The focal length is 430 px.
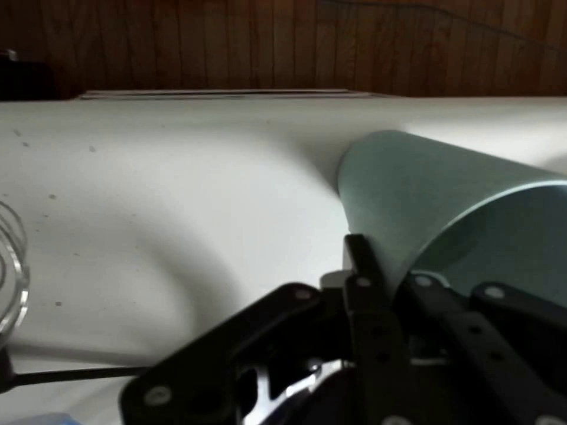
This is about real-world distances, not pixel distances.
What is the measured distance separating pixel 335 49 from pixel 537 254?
3.631ft

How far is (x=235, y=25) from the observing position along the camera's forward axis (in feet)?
3.565

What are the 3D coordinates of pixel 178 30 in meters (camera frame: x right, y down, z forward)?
(-0.252, -0.438, 1.052)

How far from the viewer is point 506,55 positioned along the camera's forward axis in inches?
53.08

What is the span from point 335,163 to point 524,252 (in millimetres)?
111

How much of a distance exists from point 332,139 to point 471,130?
0.095 meters

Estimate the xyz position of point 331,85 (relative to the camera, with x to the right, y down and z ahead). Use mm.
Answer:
(134, -357, 1213)

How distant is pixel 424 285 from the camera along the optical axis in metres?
0.125

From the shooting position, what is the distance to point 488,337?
9.4 centimetres

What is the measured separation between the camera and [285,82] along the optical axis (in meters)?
1.170

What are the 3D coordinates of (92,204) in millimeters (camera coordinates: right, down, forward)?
(-98, -4, 225)

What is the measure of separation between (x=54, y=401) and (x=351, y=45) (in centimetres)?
114.9

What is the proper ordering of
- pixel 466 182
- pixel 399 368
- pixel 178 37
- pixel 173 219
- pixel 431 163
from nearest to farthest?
pixel 399 368, pixel 466 182, pixel 431 163, pixel 173 219, pixel 178 37

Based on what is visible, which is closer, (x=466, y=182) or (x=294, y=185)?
(x=466, y=182)

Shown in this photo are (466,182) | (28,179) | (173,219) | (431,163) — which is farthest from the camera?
(173,219)

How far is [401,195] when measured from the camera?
162mm

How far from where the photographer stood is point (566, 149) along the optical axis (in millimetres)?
298

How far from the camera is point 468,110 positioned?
0.275 metres

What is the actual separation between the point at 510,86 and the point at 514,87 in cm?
1.6

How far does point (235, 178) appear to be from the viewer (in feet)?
0.794

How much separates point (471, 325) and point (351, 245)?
6.4 cm

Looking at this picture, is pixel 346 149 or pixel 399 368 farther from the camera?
pixel 346 149

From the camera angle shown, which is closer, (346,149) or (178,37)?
(346,149)
